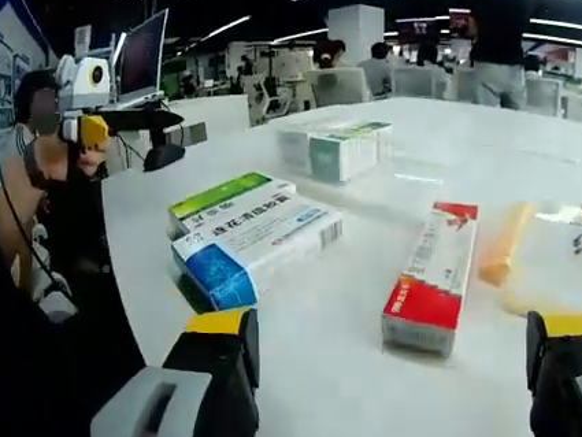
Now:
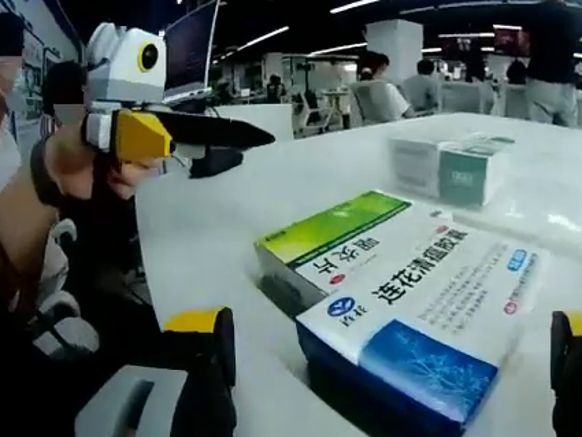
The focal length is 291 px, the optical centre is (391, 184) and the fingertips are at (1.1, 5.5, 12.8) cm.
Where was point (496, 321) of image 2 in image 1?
[263, 247]
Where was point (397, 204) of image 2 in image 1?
[261, 180]
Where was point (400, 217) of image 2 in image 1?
[258, 189]
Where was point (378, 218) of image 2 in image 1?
[244, 190]
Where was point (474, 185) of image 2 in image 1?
[333, 164]
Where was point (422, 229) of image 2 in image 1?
[264, 196]
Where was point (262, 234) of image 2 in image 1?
[173, 203]
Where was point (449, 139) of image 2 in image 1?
[326, 127]
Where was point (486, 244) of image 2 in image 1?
[296, 205]
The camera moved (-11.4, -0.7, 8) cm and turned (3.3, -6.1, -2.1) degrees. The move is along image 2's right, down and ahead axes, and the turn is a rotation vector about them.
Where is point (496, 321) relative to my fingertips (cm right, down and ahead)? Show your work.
In image 1: (263, 247)
Lens distortion: too large to triangulate
Depth by eye ~ 10.8 cm
Right of the camera ~ 4.4 cm
Down from the camera ~ 5.8 cm
Offset = (right, down, depth) - fingertips = (4.4, 5.8, 10.8) - (1.1, 5.5, 12.8) = (3.3, 0.3, -2.0) cm
Between the fingers? maybe
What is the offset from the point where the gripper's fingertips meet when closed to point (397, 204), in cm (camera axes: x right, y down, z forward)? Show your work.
In image 1: (261, 180)
Lens distortion: too large to triangulate
Depth by eye ~ 22.9 cm
Right of the camera = (x - centre x) * depth / focal length = (397 - 391) * 22.9 / 291 = 0.5 cm
Down from the camera = (y - centre y) * depth / focal length = (204 - 184) * 22.9 / 291 = 1.6 cm
Offset = (right, down, depth) - fingertips = (0.5, 1.6, 22.9) - (1.1, 5.5, 12.8) = (-0.6, -3.9, 10.1) cm
Between the fingers? no
